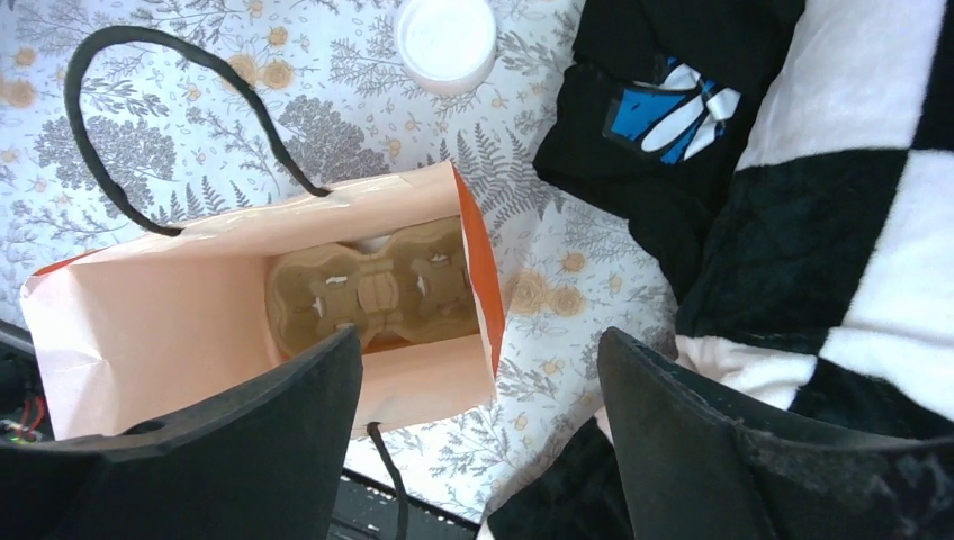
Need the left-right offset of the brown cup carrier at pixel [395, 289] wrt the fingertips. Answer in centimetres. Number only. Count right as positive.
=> -7.8
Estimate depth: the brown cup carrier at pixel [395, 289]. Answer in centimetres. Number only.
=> 44.3
